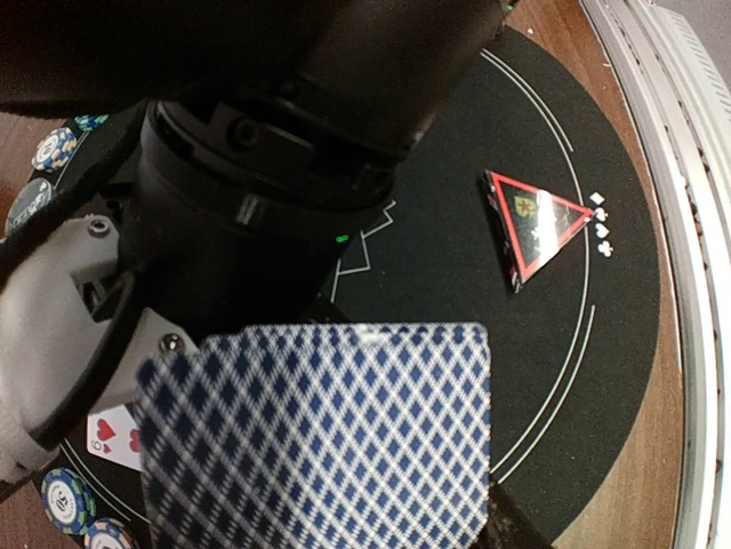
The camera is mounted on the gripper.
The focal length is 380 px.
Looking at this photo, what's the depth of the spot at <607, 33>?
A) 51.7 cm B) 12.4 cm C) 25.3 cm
C)
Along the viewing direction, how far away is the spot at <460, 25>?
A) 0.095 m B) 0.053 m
B)
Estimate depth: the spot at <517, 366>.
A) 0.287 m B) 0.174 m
B)
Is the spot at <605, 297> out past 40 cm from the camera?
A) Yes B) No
B)
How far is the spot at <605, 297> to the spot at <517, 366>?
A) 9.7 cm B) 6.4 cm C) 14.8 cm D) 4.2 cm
B)
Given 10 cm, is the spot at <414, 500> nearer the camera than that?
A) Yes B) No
A)
